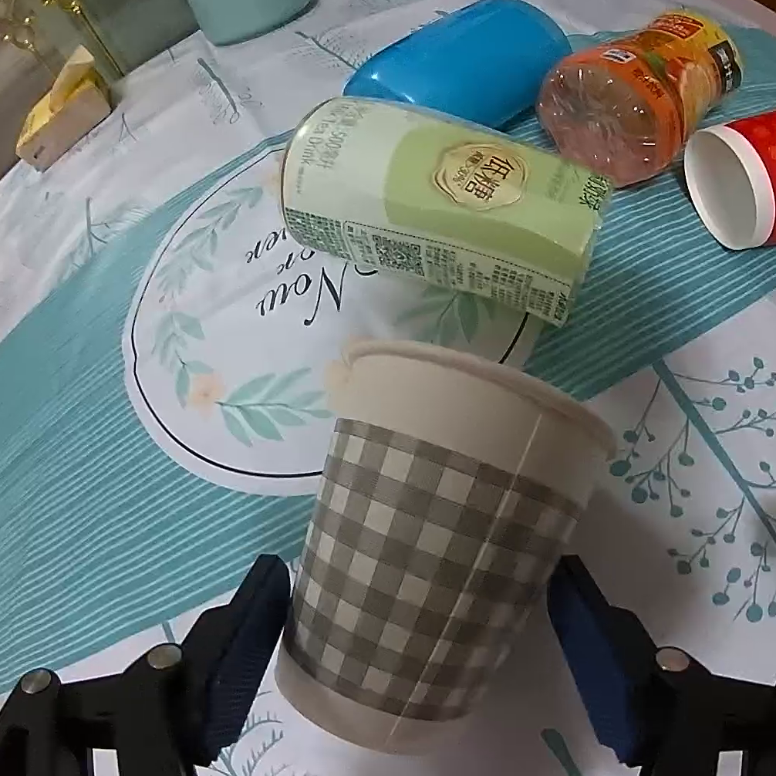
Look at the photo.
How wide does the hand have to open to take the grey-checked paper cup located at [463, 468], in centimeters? About 5.3 centimeters across.
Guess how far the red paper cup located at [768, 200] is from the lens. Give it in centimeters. 12.1 centimeters, roughly.
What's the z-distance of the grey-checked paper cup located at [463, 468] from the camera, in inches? The grey-checked paper cup located at [463, 468] sits about 3.4 inches away.
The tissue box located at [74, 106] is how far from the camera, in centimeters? Roughly 28.1 centimeters.
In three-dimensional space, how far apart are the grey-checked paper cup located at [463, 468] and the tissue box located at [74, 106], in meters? ~0.511 meters
